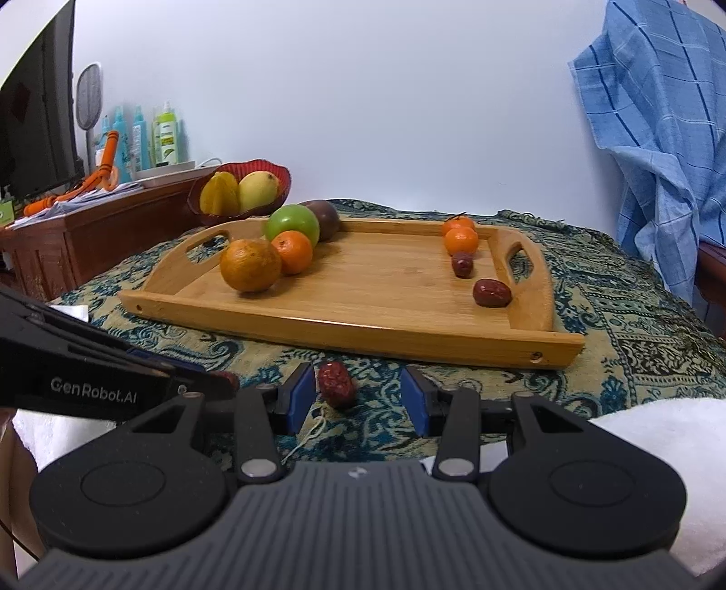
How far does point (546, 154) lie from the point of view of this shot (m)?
I'd say 0.628 metres.

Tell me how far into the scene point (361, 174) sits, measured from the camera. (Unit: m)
I'd estimate 0.767 metres.

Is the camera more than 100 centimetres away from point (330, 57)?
No.

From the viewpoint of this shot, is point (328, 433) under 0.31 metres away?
Yes.

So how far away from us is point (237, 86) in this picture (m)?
I'd estimate 0.752 metres.

